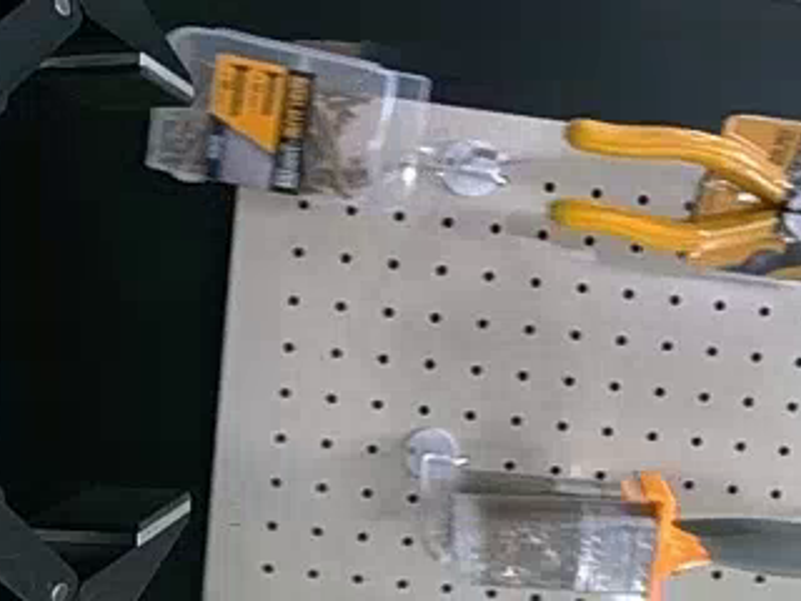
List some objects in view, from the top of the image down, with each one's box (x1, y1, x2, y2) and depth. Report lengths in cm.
- metal pegboard hook: [418, 140, 511, 198], 33.1 cm
- metal pegboard hook: [403, 428, 468, 478], 34.4 cm

